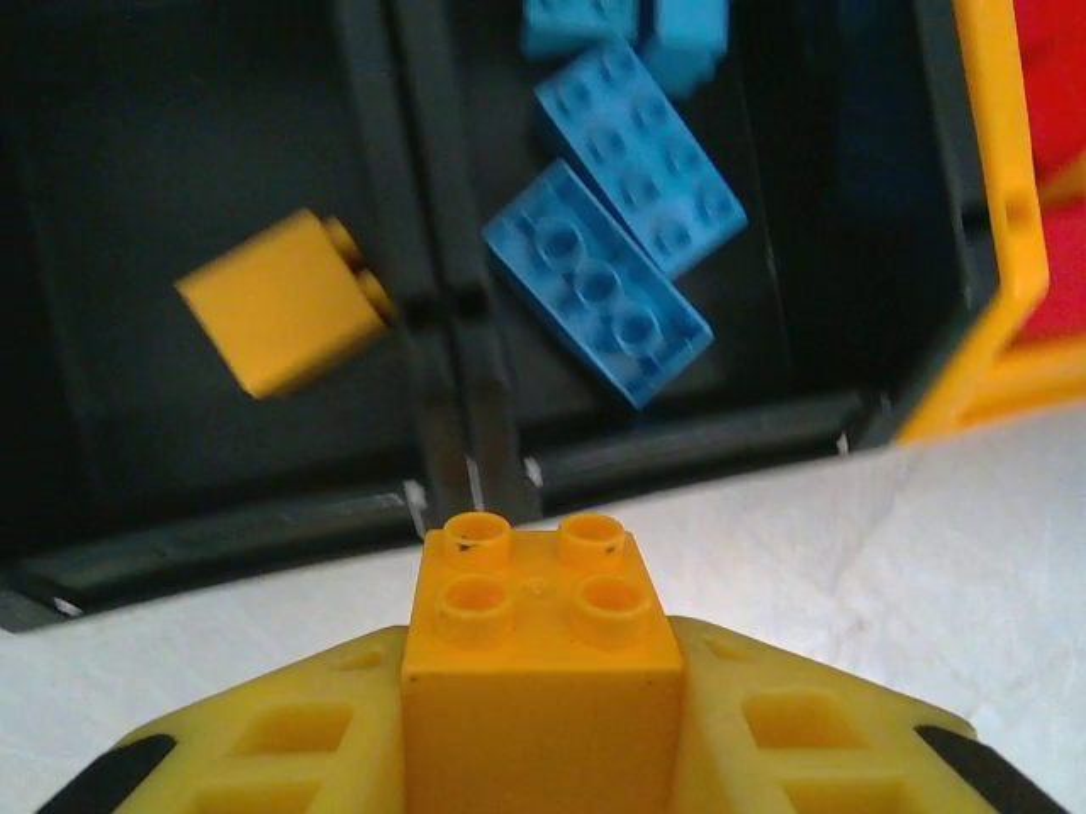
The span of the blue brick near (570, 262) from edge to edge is 0.033 m.
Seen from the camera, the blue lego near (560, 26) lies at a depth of 0.188 m.
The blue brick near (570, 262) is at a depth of 0.185 m.
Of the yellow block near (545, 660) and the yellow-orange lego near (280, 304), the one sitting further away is the yellow-orange lego.
